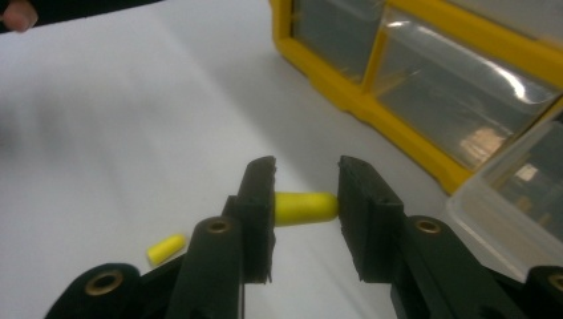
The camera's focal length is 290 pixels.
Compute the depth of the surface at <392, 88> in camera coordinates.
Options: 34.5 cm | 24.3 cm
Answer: 24.3 cm
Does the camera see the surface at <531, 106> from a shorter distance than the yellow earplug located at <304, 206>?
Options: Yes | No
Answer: No
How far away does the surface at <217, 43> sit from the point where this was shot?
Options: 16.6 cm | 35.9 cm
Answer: 35.9 cm
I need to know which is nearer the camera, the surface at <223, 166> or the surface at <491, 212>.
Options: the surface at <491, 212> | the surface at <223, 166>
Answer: the surface at <491, 212>
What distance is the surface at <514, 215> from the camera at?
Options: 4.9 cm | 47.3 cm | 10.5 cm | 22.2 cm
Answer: 10.5 cm
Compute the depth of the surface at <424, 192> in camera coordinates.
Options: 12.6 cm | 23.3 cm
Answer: 23.3 cm
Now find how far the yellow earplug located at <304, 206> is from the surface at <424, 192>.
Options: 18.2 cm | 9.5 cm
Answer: 18.2 cm
